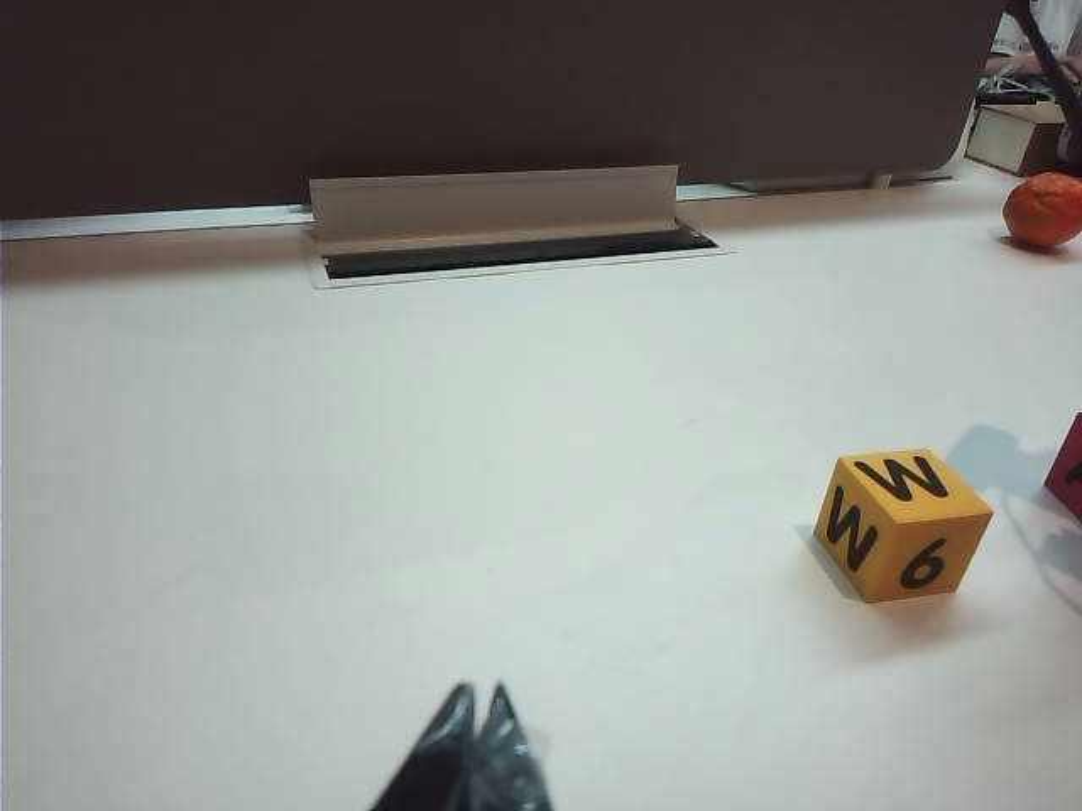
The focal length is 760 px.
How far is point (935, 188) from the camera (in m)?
0.97
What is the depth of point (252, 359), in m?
0.52
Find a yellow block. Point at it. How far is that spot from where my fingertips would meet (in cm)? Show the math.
Where the fingertips would meet: pixel (480, 714), depth ≈ 9.5 cm
Yellow block: pixel (900, 526), depth ≈ 33.4 cm
Ahead = object depth - fingertip depth = 33.4 - 9.5 = 23.9 cm
Right of the fingertips ≈ 15.9 cm
Down from the fingertips ≈ 1.4 cm
Straight-line distance = √(ahead² + right² + down²) = √(23.9² + 15.9² + 1.4²) = 28.7 cm
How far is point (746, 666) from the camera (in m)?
0.32
